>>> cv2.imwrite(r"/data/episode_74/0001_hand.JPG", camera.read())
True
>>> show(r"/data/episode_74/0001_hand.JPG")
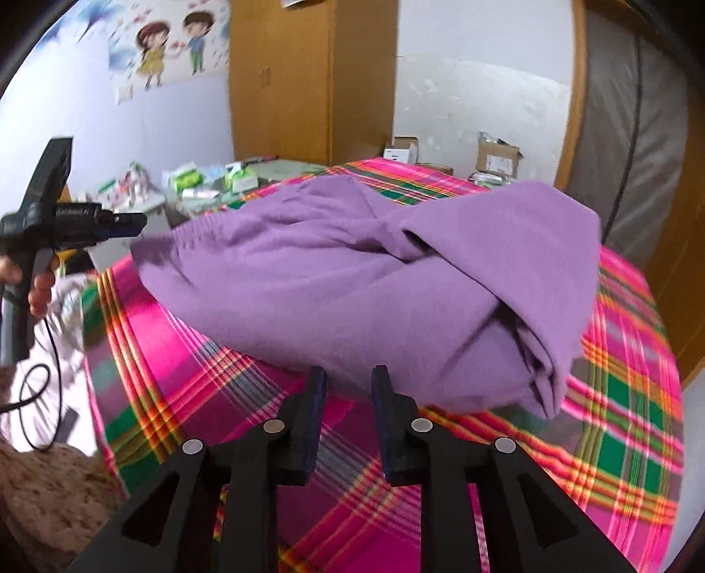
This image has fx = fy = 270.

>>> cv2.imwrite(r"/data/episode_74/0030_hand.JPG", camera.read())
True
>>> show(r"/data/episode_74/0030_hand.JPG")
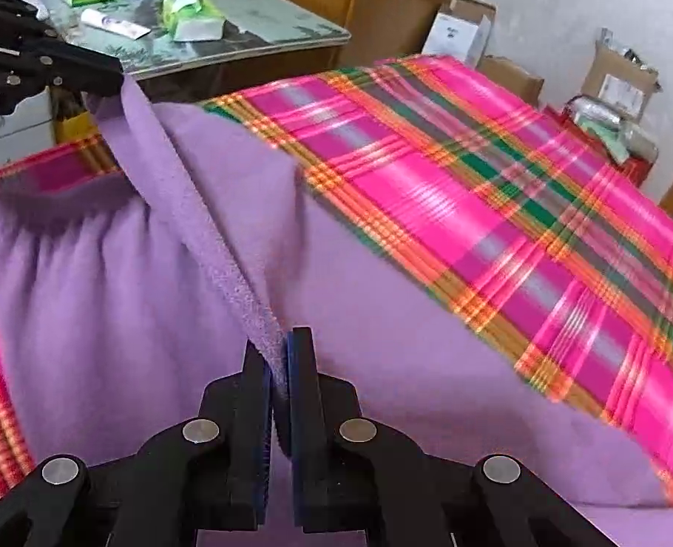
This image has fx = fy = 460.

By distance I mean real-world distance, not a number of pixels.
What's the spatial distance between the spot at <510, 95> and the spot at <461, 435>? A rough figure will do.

0.53 metres.

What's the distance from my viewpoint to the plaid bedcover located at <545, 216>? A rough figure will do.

0.41 metres.

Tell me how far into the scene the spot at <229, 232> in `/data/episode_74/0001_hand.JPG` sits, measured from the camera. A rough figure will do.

0.29 metres.

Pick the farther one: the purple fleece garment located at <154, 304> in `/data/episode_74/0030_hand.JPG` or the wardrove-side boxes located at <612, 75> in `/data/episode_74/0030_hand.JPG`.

The wardrove-side boxes.

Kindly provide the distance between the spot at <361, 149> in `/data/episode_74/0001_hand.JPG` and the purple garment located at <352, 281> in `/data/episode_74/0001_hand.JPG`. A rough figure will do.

1.27 metres.

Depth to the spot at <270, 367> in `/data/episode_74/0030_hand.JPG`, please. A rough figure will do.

0.11 metres.

